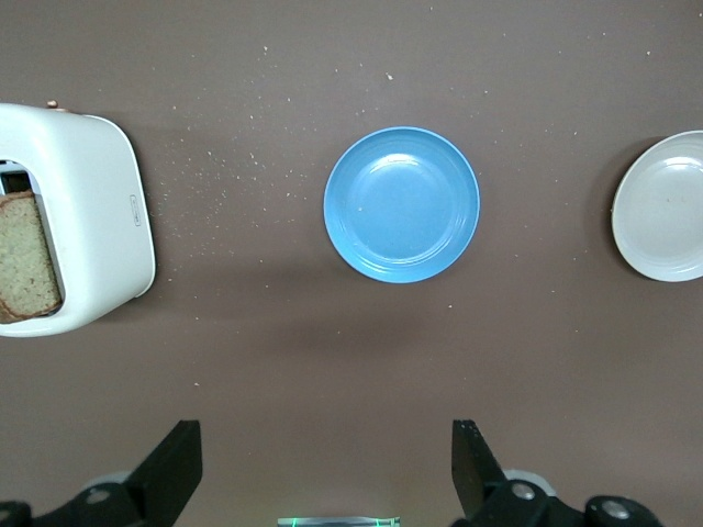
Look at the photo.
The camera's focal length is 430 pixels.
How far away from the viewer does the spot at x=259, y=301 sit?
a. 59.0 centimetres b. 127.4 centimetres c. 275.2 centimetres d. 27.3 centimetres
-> a.
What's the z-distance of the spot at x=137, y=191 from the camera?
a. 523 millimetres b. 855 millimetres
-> a.
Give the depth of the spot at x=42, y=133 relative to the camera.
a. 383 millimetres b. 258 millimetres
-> a.
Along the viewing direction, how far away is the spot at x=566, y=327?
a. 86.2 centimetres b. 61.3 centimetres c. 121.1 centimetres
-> b.
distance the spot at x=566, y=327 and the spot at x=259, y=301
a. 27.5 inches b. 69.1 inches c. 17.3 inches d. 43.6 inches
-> c.
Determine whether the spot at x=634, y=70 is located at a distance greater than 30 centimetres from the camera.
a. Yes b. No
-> a.
